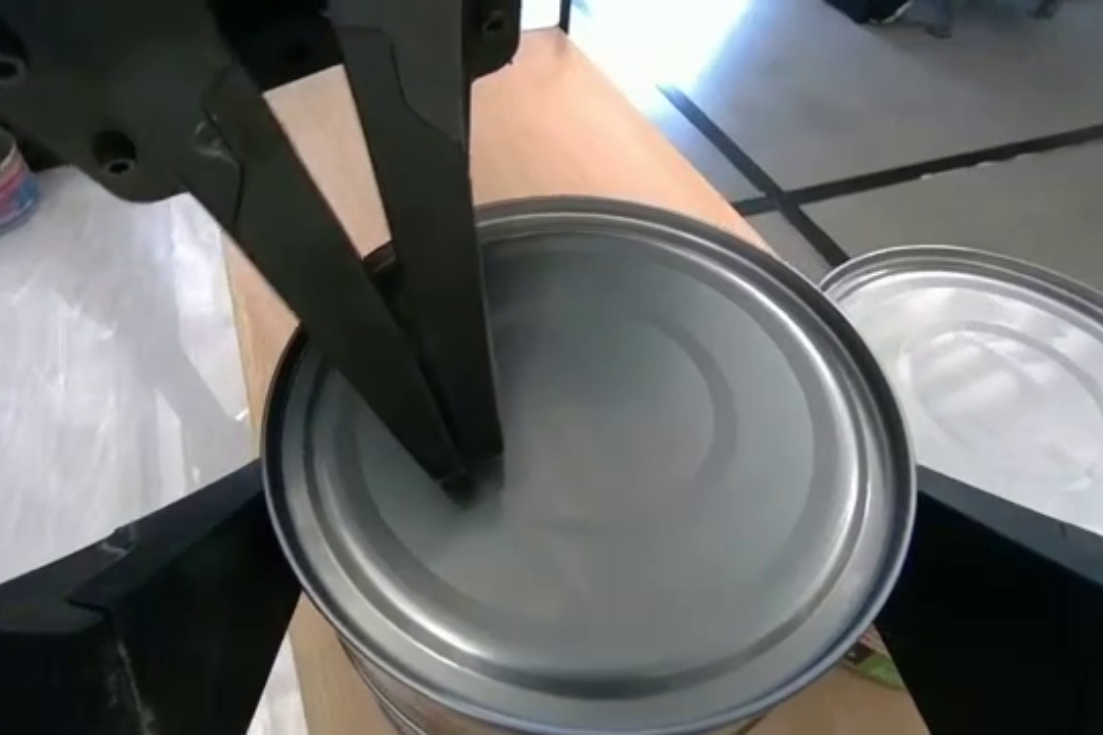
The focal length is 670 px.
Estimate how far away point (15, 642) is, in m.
0.049
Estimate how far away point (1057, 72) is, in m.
2.265
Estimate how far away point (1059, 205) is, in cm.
181.8
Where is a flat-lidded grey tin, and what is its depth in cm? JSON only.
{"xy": [656, 578], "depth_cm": 8.1}
